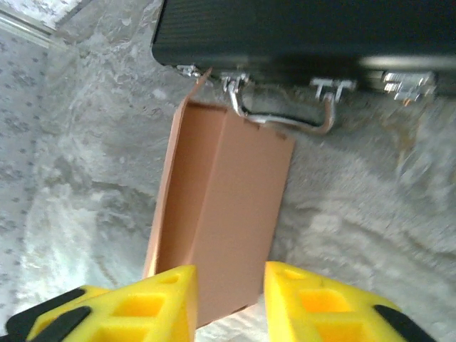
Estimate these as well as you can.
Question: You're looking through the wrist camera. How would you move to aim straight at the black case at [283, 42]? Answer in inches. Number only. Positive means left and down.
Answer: [-1.5, -2.8]

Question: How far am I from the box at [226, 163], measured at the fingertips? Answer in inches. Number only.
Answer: 3.6

